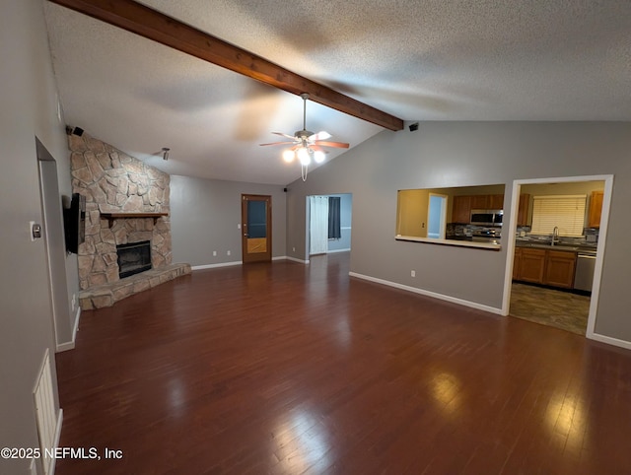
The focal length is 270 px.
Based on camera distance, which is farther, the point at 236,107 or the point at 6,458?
the point at 236,107

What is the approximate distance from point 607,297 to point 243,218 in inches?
283

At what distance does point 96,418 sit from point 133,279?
3574 mm

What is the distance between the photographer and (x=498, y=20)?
163cm

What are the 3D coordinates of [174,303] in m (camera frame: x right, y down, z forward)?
(-2.31, 1.07, 4.39)

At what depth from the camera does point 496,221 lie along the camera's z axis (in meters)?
6.23

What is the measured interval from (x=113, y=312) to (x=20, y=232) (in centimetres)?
325

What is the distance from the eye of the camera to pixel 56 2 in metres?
1.98

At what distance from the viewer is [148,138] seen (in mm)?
4531

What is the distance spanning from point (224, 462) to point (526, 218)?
22.9 feet

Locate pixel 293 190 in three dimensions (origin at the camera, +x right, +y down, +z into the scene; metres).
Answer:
(-0.68, -1.43, 8.20)

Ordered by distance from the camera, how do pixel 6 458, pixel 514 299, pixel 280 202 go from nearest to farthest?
1. pixel 6 458
2. pixel 514 299
3. pixel 280 202

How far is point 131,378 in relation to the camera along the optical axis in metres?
2.42

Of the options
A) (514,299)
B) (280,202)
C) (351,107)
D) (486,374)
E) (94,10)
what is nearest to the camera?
(94,10)

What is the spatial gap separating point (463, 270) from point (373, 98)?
10.1ft

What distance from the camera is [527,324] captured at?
146 inches

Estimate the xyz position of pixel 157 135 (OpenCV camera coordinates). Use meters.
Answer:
(-2.62, -1.69, 4.45)

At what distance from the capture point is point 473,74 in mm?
2381

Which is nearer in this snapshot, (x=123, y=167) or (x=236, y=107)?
(x=236, y=107)

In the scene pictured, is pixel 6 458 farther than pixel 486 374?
No

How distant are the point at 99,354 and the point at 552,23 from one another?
15.0ft

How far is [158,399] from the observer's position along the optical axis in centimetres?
216

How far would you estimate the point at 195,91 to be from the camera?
3389 mm
